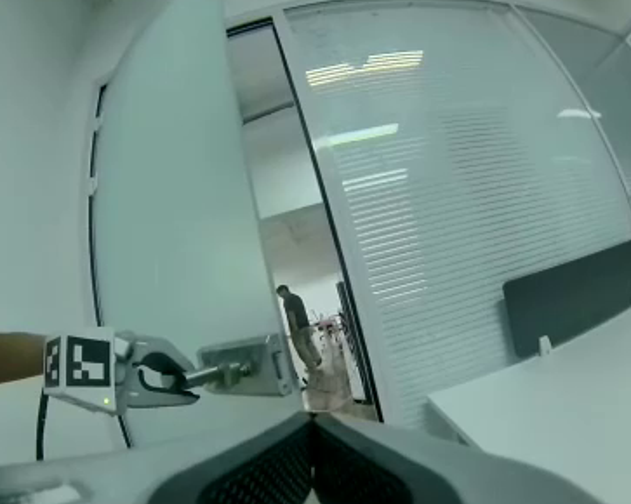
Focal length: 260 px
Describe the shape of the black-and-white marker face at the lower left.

Roughly square

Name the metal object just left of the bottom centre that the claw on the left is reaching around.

It is a door handle.

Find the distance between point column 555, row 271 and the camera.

0.596 m.

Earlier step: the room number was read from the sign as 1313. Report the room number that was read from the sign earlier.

The room number read earlier was 1313.

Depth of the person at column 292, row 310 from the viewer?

0.680 m.

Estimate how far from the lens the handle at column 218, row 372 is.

0.328 m.

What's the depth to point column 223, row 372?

0.328 m.

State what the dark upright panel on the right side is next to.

The dark panel is next to the white tabletop.

